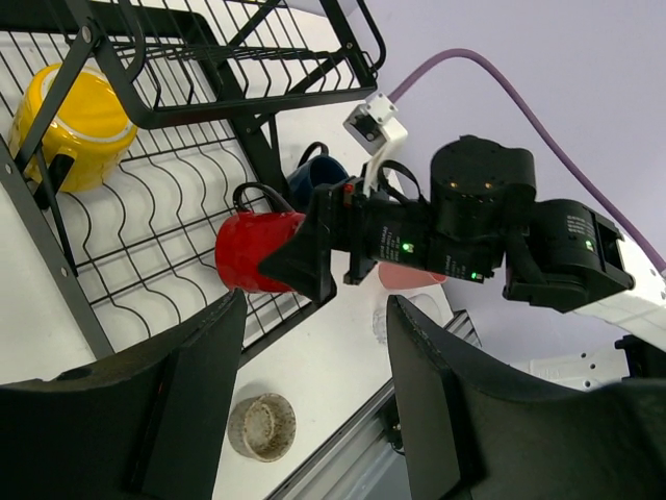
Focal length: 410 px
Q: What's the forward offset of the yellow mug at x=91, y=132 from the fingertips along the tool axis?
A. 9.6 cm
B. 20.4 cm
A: B
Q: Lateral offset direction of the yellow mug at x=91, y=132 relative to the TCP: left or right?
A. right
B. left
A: B
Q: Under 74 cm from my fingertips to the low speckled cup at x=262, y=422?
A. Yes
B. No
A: A
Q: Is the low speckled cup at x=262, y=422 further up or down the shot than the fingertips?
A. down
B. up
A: A
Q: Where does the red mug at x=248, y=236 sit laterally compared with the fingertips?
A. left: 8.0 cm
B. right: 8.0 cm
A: A
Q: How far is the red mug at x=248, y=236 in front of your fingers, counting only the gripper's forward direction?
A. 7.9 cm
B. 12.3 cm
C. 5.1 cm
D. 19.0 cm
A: D
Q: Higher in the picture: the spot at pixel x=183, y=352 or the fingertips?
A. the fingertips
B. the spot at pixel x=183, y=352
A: A
